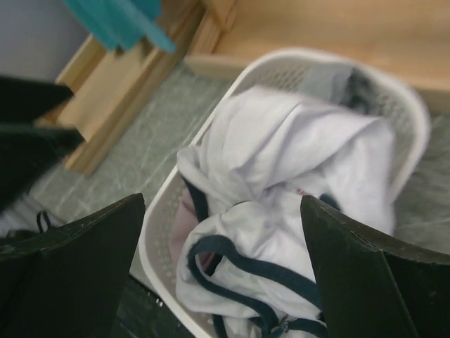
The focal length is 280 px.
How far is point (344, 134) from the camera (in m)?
0.231
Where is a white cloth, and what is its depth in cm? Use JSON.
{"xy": [272, 144], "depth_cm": 24.5}
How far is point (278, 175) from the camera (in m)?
0.256
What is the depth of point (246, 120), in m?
0.263
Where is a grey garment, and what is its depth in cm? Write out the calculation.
Position in the image: (338, 84)
Edges: (306, 72), (375, 95)
Size in the image = sqrt((375 - 306)^2 + (95 - 72)^2) = 73 px
Actual size: about 8.0 cm
Distance = focal length * actual size / size in the image = 280 * 8.0 / 73 = 30.7 cm
